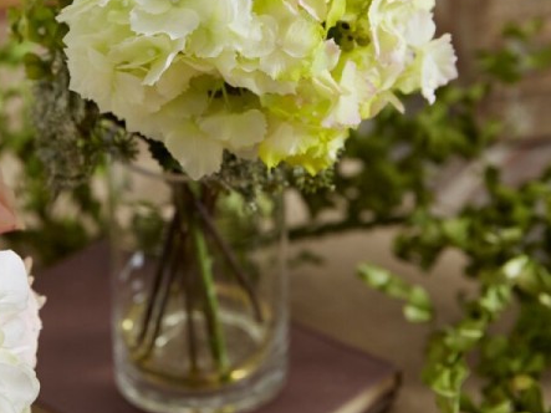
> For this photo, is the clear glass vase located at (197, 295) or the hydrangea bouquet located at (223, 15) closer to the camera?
Between the clear glass vase located at (197, 295) and the hydrangea bouquet located at (223, 15), the one more in the foreground is the hydrangea bouquet.
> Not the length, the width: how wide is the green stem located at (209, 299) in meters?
The green stem located at (209, 299) is approximately 0.006 meters in width.
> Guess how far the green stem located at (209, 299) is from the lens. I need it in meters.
The green stem located at (209, 299) is at a depth of 1.027 meters.
